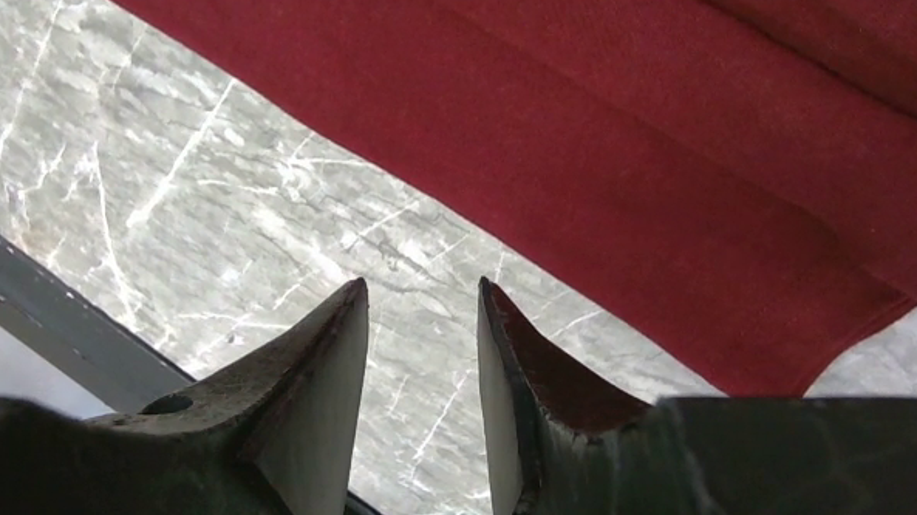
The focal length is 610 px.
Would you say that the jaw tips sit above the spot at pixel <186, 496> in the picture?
Yes.
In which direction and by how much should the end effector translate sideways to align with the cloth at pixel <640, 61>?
5.5cm to the right.
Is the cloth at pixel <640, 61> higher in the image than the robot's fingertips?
Yes.
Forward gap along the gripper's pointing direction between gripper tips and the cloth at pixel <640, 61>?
4.9cm.
